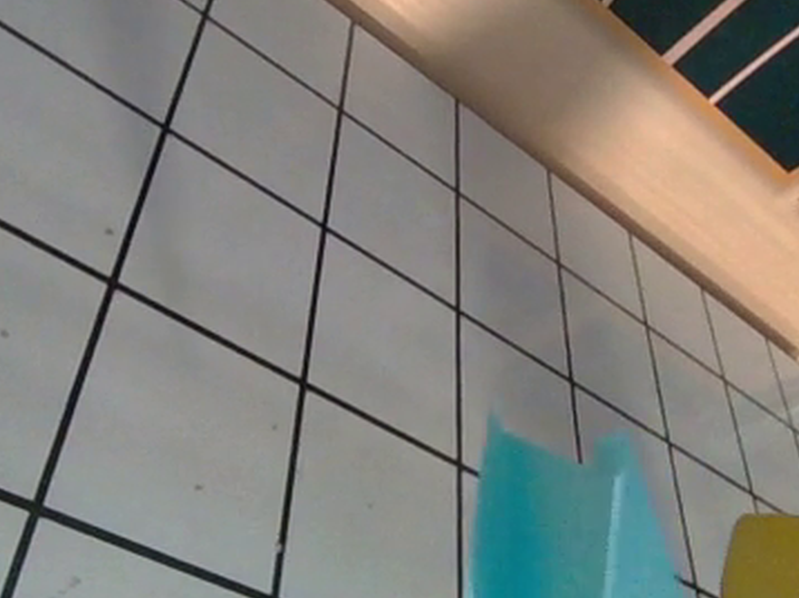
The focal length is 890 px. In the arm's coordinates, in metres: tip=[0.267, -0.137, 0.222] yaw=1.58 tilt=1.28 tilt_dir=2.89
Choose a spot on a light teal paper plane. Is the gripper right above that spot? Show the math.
Light teal paper plane: pixel (579, 590)
Where the gripper would land: below the picture
Error right in the picture ≈ 0.171 m
Error up in the picture ≈ 0.059 m
Picture right, in the arm's axes = (cos(yaw), sin(yaw)) = (cos(1.58), sin(1.58)) = (-0.009, 1.000)
Picture up, in the arm's axes = (-sin(yaw), cos(yaw)) = (-1.000, -0.009)
Move = error right × picture right + error up × picture up = 0.171 × (-0.009, 1.000) + 0.059 × (-1.000, -0.009) = (-0.061, 0.170) m
Target = tip + move = (0.267, -0.137) + (-0.061, 0.170) = (0.206, 0.033) m
Distance to move = √((-0.061)² + 0.170²) = 0.181 m
Lined up (within 0.02 m)? 0.181 ≥ 0.02, so no
